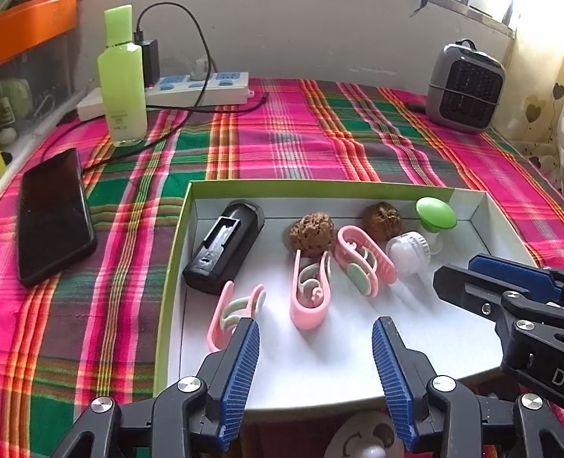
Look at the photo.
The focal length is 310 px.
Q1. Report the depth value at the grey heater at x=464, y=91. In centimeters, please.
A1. about 35.7 centimeters

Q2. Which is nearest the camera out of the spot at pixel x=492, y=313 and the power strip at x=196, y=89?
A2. the spot at pixel x=492, y=313

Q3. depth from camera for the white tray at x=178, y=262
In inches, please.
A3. about 6.5 inches

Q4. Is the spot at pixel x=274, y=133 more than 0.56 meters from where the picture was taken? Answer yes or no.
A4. no

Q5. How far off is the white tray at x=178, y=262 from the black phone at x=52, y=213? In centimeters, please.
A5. about 15.1 centimeters

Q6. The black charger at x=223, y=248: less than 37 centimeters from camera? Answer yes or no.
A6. yes

